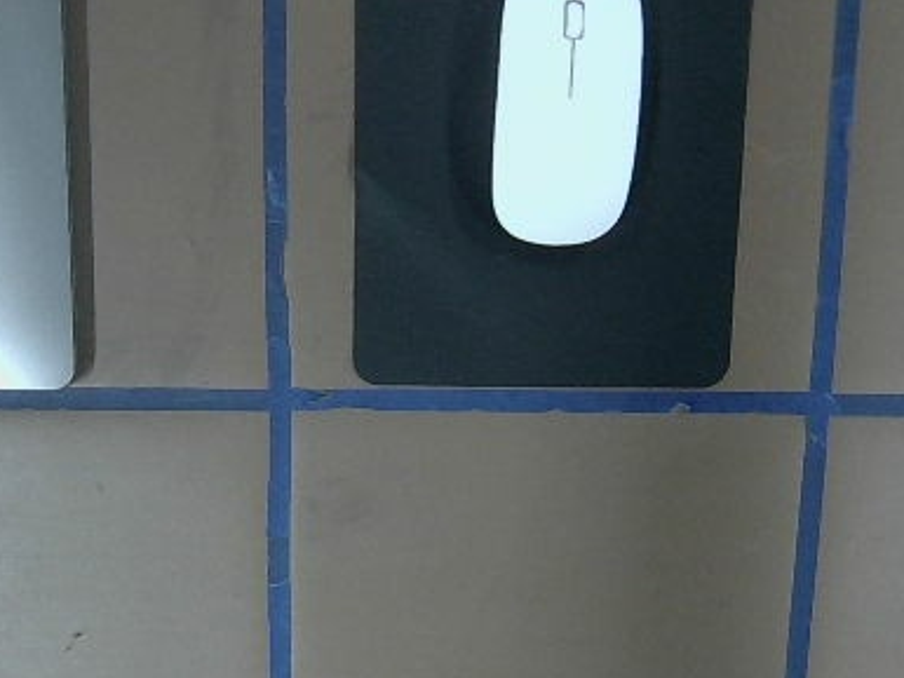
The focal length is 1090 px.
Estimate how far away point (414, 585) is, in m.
0.500
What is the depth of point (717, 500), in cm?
49.1
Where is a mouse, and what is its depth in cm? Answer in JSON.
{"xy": [571, 17], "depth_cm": 43.7}
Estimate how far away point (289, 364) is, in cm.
48.3
